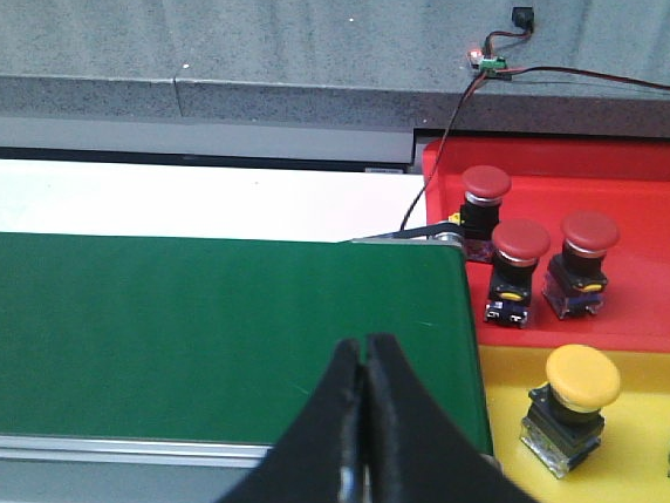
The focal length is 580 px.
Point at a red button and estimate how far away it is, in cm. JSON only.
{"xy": [520, 238], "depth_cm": 38.4}
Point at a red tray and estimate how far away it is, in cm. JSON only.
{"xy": [669, 194], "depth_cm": 54.9}
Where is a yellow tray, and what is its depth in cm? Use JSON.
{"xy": [622, 483], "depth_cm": 33.6}
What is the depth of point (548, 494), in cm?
33.1
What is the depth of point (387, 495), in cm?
6.6
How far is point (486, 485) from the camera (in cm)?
6.5
